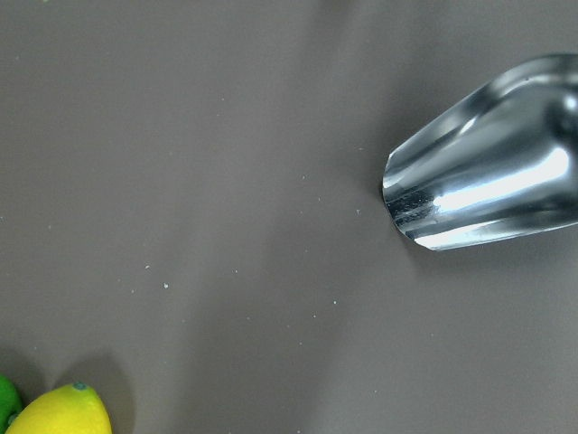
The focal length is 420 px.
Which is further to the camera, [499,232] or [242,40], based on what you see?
[242,40]

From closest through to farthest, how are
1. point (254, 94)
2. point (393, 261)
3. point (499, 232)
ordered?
1. point (499, 232)
2. point (393, 261)
3. point (254, 94)

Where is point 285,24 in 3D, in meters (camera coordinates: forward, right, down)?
(0.303, -0.003, -0.138)

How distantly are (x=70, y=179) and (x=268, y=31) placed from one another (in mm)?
183

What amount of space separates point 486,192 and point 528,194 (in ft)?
0.079

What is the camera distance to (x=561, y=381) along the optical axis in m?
0.259

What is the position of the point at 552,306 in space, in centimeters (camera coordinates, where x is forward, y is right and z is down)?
(26.4, 16.6, 5.8)

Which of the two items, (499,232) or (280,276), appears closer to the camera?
(499,232)

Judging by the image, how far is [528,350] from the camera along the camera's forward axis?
0.864 feet

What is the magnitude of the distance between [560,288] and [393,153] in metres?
0.136

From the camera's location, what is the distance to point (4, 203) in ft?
1.042

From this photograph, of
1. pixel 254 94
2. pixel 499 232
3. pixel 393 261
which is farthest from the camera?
pixel 254 94

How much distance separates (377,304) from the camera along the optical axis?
277mm

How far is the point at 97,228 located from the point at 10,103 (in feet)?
0.409

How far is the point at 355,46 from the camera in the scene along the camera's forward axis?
11.63 inches

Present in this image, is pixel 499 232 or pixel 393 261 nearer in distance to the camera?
pixel 499 232

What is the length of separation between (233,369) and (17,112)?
25.6 centimetres

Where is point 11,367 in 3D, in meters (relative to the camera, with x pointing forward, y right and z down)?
(0.305, -0.205, 0.111)

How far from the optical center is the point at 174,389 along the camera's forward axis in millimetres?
289

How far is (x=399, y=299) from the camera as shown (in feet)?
0.906

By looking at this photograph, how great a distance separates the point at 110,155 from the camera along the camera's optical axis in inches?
12.21

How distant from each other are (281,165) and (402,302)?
124 mm

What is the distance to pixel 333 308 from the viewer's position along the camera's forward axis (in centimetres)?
28.1
